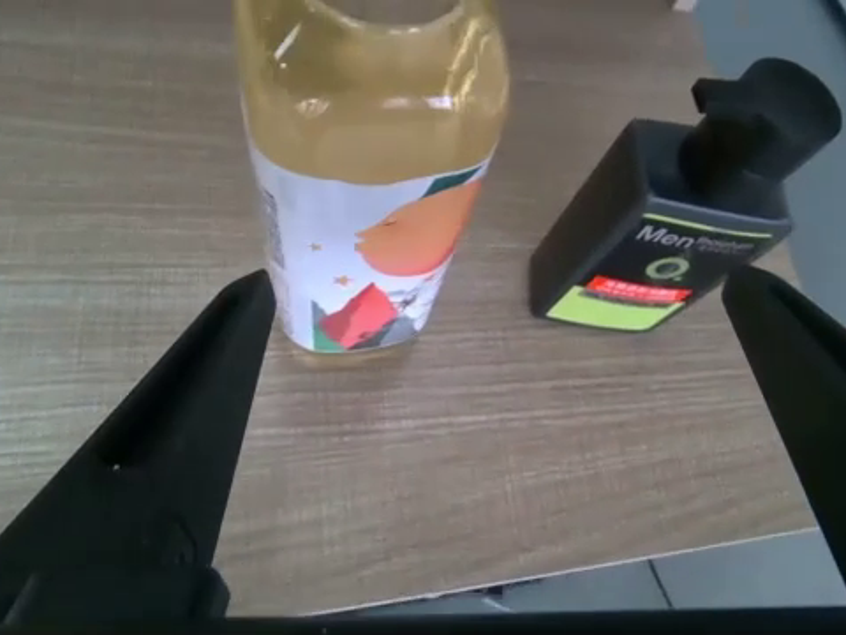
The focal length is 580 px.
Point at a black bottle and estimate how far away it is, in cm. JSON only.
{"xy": [663, 221], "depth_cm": 19.7}
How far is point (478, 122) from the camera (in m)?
0.13
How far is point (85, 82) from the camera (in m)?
0.27
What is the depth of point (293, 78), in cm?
12.3
